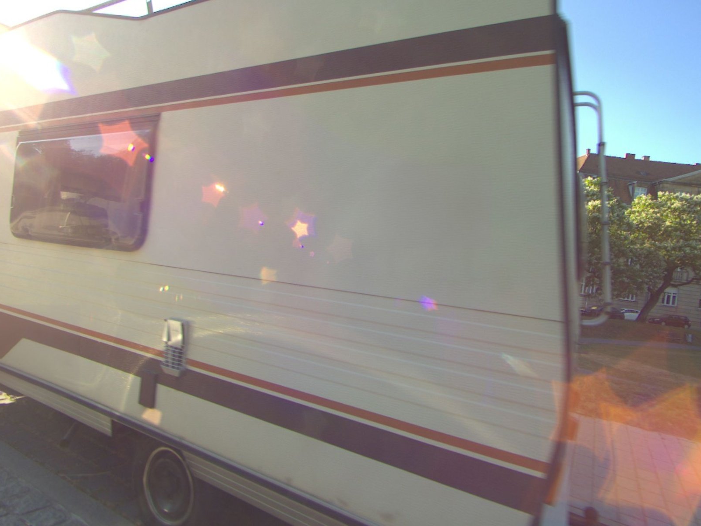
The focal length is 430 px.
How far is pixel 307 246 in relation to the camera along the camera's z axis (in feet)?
5.08

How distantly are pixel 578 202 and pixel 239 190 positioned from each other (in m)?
1.28

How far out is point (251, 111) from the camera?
1.79 m

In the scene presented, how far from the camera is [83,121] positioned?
2.38 metres

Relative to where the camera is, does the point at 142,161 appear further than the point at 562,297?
Yes

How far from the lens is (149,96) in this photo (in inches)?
84.0

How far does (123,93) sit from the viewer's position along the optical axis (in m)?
2.19

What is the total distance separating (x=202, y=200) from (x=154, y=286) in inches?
18.4

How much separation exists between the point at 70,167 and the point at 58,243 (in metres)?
0.96

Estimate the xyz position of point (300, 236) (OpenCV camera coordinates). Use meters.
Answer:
(-0.18, -0.09, 1.54)

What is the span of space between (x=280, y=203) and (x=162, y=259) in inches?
30.9

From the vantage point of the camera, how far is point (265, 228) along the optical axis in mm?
1671

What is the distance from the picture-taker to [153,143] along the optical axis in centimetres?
207

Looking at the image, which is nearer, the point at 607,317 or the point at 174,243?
the point at 174,243

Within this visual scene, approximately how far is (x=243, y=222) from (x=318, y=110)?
526 mm

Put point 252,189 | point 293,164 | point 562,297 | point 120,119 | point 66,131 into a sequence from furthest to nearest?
point 66,131 > point 120,119 > point 252,189 > point 293,164 > point 562,297

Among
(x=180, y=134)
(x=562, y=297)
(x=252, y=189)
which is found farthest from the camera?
(x=180, y=134)

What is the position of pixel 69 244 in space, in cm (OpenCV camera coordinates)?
(-156, -10, 237)

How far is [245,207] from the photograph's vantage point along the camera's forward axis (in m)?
1.81

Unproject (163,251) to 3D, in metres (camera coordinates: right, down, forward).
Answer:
(-0.88, -0.05, 2.01)

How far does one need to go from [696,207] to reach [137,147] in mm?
40983

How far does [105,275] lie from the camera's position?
220 cm

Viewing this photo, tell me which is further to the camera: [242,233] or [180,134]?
[180,134]
